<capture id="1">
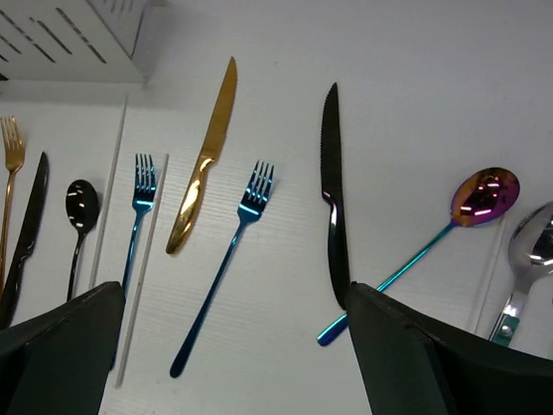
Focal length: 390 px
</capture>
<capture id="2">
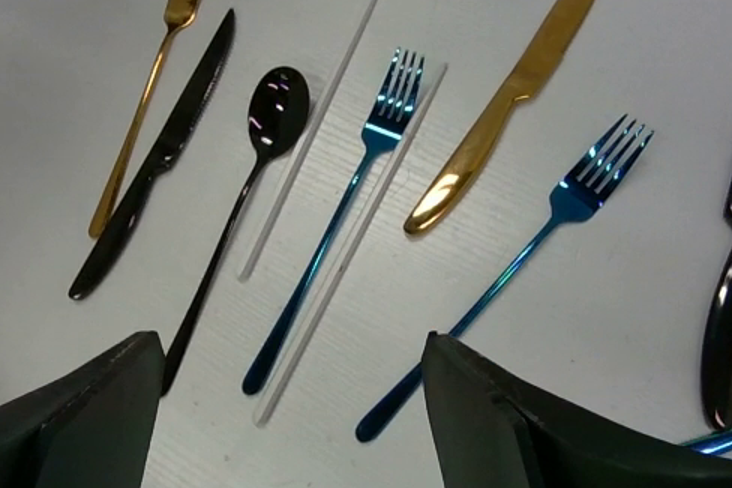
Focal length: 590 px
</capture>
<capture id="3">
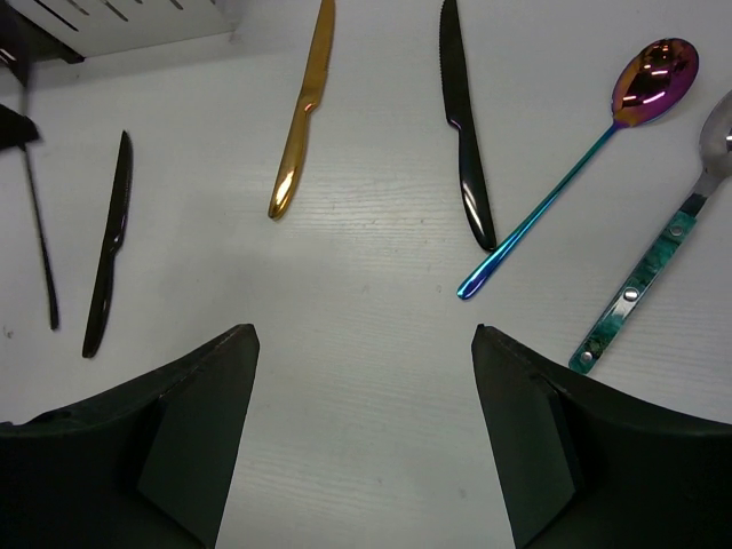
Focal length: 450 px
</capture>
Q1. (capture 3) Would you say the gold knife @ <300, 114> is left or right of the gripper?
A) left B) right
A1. A

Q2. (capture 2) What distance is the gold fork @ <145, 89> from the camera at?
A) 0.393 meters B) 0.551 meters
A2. A

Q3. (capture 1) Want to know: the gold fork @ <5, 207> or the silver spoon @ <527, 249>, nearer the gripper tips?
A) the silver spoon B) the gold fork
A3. A

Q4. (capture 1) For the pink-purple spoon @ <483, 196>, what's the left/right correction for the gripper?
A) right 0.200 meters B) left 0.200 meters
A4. A

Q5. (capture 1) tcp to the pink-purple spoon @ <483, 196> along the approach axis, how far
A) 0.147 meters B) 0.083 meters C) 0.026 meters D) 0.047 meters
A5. A

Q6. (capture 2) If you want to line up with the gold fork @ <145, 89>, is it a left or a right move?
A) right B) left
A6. B

